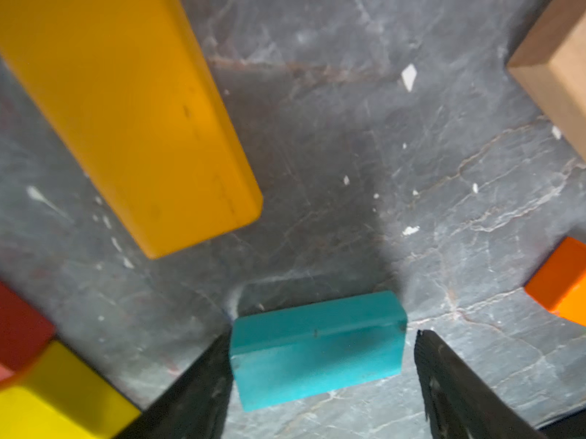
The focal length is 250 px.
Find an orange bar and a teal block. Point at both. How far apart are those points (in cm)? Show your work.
Orange bar: at (581, 285), depth ≈ 9.7 cm
Teal block: at (306, 351), depth ≈ 8.1 cm
Gap in the image plane ≈ 10.9 cm
Depth gap = 9.7 − 8.1 = 1.6 cm
Distance = √(gap in the image plane² + depth gap²) = √(10.9² + 1.6²) = 11.0 cm
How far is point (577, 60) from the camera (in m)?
0.061
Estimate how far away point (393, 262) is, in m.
0.093
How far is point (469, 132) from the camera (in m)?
0.078
